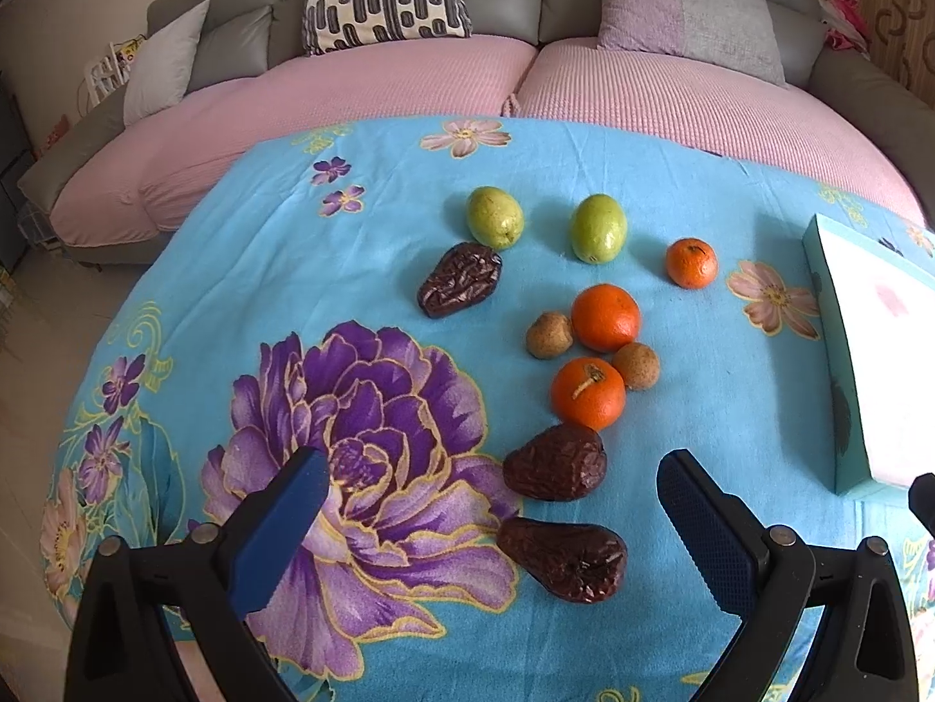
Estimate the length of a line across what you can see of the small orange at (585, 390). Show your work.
Actual size ≈ 3.6 cm
Endpoints: (552, 381), (625, 403)
Size in the image = √((625 - 552)² + (403 - 381)²) = 76 px
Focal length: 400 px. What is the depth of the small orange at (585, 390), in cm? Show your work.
Depth = focal length · actual size / size in the image = 400 · 3.6 / 76 = 18.9 cm
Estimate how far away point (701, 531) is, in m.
0.079
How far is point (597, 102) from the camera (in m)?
0.427
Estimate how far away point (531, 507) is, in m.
0.167
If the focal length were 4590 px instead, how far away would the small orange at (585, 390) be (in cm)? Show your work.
Depth = focal length · actual size / size in the image = 4590 · 3.6 / 76 = 217.4 cm
